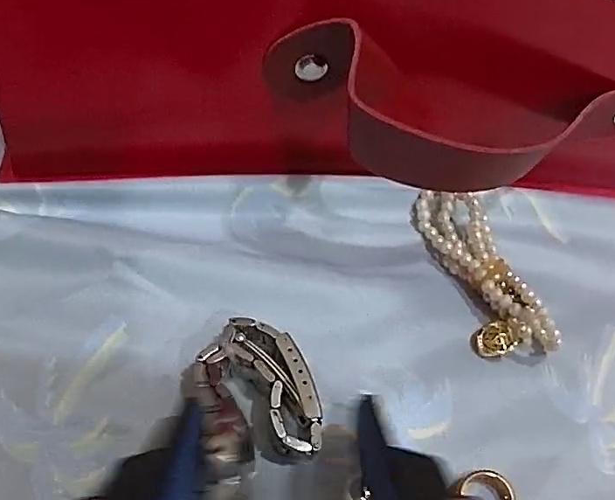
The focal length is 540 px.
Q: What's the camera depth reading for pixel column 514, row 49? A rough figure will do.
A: Approximately 0.15 meters.
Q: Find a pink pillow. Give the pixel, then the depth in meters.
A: I can't see the pink pillow here.
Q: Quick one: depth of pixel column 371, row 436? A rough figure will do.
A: Approximately 0.11 meters.
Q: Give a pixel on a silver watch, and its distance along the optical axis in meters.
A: column 258, row 394, 0.13 meters
